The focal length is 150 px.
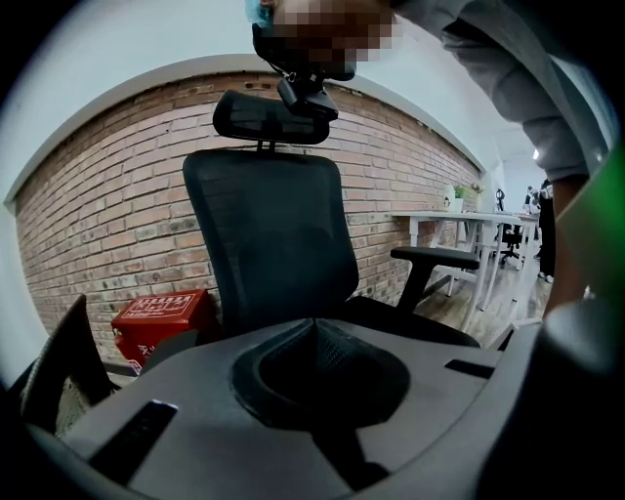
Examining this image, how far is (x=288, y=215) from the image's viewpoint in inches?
18.00

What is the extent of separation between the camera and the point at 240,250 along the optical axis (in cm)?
37.6

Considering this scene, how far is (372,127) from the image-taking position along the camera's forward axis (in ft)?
2.201

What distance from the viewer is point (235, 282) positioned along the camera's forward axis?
1.144ft

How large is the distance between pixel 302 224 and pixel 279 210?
8.4cm

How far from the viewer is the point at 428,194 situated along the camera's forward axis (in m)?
0.937

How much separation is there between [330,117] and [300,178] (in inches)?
9.98

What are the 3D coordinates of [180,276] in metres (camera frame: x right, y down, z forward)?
(-0.549, 0.108, 0.482)

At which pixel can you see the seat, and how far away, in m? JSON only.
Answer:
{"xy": [410, 317], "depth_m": 0.411}

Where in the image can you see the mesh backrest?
(264,234)

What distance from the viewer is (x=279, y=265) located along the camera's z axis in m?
0.423

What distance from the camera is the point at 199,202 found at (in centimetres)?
33.2

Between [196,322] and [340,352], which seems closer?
[340,352]

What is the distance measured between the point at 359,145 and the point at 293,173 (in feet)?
1.524

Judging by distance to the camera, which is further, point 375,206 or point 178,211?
point 375,206

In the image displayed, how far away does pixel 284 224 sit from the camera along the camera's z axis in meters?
0.447

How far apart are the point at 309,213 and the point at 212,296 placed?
528mm

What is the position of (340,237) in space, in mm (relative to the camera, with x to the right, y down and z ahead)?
(100, -48, 535)
